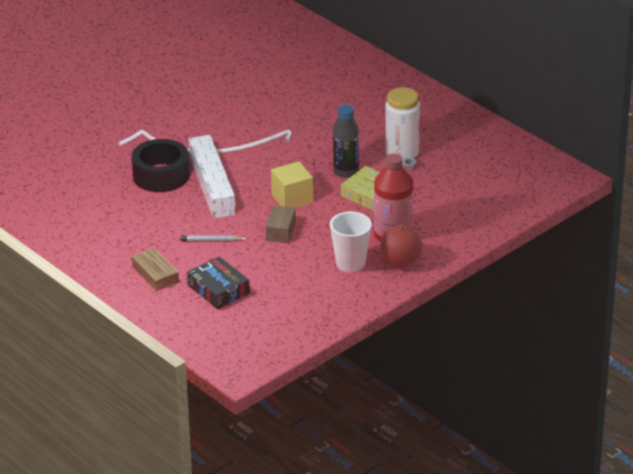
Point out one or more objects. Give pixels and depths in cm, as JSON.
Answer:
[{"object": "pen", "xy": [210, 238], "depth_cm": 422.6}, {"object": "cup", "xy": [350, 240], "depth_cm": 410.3}]

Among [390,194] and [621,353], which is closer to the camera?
[390,194]

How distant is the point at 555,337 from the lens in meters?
4.702

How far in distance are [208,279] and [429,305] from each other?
99.0cm

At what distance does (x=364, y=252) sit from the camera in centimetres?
413.9

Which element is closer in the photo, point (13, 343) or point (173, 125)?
point (13, 343)

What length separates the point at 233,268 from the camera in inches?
162.07

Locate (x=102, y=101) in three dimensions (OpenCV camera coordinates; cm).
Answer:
(-41.3, -26.2, 460.0)

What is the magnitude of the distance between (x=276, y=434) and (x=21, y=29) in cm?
102.9

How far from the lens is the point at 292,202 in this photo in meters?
4.302

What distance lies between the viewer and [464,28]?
4.512m

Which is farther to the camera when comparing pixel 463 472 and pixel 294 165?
pixel 463 472

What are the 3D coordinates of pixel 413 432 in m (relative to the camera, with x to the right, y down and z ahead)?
(0.209, 0.418, 5.110)

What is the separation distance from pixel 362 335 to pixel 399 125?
50.1 cm

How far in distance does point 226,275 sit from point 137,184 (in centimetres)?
35.6

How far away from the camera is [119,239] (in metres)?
4.240

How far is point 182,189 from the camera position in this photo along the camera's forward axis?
14.312 feet

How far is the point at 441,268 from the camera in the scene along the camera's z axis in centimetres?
416.3
